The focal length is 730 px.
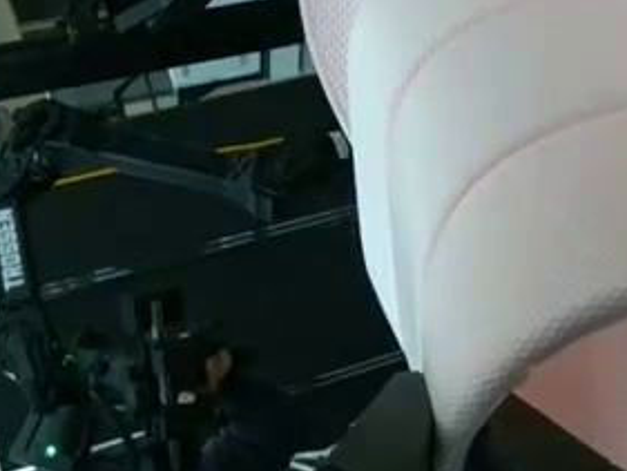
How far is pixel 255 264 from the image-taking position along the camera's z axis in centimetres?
256.1

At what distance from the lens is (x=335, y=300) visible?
2483 millimetres

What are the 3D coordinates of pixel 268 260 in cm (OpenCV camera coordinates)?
(-15.2, 9.0, 257.6)

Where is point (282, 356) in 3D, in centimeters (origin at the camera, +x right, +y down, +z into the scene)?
(-9.8, 39.4, 235.5)

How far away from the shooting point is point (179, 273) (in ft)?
8.274

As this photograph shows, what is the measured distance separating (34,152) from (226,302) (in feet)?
5.535

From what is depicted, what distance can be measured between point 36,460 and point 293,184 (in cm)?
38.7

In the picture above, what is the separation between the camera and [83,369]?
29.09 inches

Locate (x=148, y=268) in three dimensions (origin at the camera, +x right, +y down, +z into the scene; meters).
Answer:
(-0.558, 0.118, 2.525)

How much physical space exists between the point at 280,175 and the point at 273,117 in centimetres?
194.5

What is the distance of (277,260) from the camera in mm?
2577

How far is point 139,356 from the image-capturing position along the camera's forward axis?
74.2 centimetres

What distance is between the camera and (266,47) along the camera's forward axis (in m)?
0.644

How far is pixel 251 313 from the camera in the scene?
244.3 cm

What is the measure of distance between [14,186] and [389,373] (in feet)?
5.590

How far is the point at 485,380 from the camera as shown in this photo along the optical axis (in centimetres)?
8.3

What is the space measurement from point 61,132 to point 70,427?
1.041 ft
